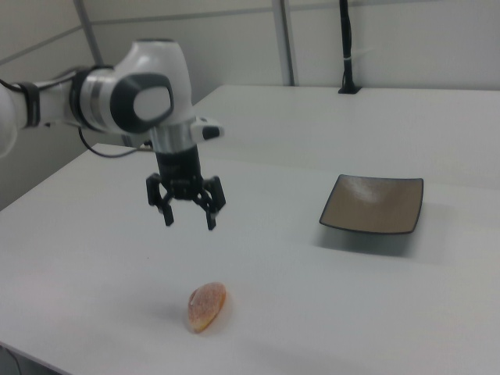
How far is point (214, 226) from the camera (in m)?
0.884
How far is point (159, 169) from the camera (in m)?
0.840
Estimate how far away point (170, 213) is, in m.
0.924
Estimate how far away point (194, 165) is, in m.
0.836
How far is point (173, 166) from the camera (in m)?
0.818
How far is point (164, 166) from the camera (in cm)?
82.5
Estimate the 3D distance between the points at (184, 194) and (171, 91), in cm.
20.0
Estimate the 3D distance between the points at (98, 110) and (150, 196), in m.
0.241
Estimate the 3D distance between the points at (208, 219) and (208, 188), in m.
0.065
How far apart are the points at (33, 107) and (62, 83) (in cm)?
6.9
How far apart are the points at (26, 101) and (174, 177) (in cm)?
26.3
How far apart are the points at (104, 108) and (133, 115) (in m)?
0.043
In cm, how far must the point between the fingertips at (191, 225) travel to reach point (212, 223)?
5.5
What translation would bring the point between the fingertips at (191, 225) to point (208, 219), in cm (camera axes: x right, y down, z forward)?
3.8, -1.5, -3.7
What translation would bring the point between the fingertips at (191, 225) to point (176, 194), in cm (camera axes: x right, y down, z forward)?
-2.1, -5.9, -3.7
